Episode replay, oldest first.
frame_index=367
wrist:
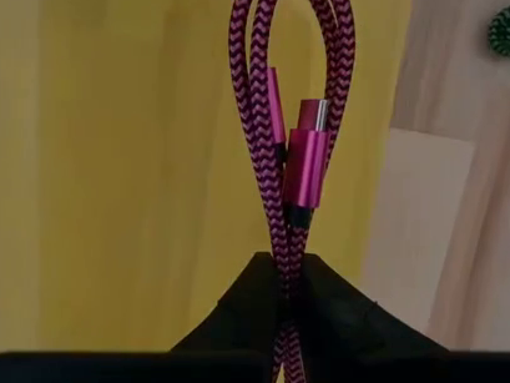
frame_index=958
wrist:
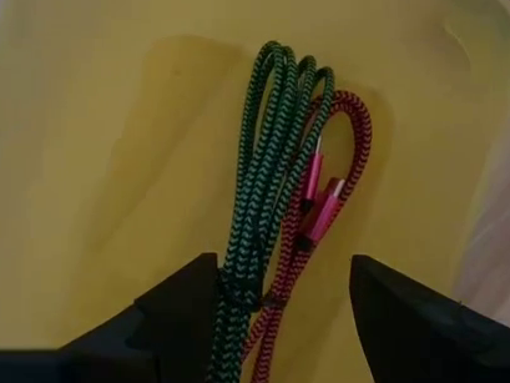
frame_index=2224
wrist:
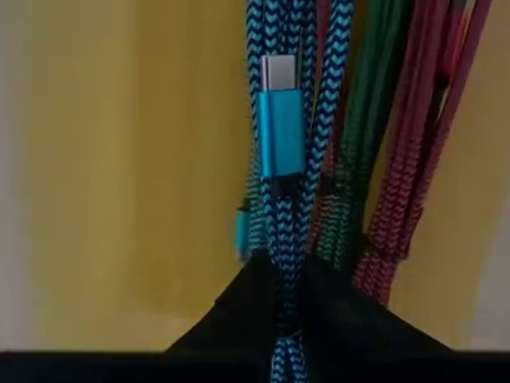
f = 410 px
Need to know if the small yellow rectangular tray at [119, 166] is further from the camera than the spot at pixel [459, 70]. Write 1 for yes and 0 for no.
1

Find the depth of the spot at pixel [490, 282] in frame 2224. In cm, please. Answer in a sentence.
From the lens, the spot at pixel [490, 282] in frame 2224 is about 18.7 centimeters away.

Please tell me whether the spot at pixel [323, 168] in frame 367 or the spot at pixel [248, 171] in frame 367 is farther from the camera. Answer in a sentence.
Looking at the spot at pixel [323, 168] in frame 367 and the spot at pixel [248, 171] in frame 367, the one further back is the spot at pixel [248, 171] in frame 367.

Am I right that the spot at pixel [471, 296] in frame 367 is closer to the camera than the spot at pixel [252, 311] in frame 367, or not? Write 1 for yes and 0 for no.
0

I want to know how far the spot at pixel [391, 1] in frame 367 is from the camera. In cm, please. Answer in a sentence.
The camera sees the spot at pixel [391, 1] in frame 367 at a depth of 16.3 centimeters.

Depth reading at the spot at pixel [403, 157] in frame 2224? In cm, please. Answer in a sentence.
The camera is separated from the spot at pixel [403, 157] in frame 2224 by 13.9 centimeters.

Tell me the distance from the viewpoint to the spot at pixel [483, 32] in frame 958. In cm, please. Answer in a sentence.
The spot at pixel [483, 32] in frame 958 appears at a camera distance of 15.8 centimeters.

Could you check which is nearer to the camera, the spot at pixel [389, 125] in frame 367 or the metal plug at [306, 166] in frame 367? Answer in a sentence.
Between the metal plug at [306, 166] in frame 367 and the spot at pixel [389, 125] in frame 367, the nearer to the camera turns out to be the metal plug at [306, 166] in frame 367.

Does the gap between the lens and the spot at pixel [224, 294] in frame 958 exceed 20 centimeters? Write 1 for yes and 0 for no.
0

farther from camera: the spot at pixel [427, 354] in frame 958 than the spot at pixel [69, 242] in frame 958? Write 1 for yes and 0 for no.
0

